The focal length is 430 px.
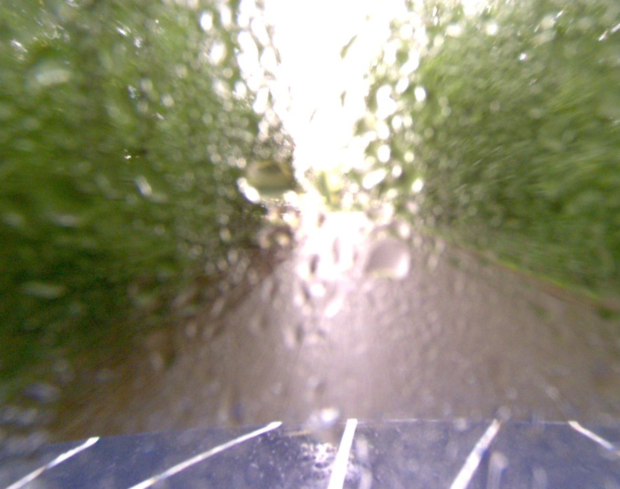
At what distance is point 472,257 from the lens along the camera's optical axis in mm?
11348

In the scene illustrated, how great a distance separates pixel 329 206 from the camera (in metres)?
60.5

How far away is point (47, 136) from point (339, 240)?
1005 centimetres

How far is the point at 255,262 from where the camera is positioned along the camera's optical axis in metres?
11.8

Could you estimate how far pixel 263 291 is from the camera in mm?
8234

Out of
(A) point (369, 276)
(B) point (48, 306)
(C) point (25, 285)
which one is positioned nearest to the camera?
(B) point (48, 306)

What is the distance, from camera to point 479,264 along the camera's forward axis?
33.5ft

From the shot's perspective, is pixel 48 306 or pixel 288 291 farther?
pixel 288 291

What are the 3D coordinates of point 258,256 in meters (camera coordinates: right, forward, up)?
(-1.46, 12.85, -0.33)

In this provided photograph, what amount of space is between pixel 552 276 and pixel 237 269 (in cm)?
712

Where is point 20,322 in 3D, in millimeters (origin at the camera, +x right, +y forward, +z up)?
(-3036, 5005, -804)

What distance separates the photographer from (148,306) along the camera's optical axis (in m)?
7.24

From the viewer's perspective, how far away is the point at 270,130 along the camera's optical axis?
11.3 m

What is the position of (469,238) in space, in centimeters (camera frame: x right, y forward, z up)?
(587, 1539, 21)

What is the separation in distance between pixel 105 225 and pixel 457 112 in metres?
14.3

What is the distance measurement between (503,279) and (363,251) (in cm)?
474

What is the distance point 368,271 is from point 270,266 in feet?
9.01

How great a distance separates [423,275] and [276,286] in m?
2.96

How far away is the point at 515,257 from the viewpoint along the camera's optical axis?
10380mm

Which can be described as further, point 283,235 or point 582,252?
point 283,235

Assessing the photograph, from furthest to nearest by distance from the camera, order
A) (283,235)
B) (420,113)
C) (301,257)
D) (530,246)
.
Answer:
1. (283,235)
2. (420,113)
3. (301,257)
4. (530,246)

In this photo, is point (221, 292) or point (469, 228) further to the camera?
point (469, 228)

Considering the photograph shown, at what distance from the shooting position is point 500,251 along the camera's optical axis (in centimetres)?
1061
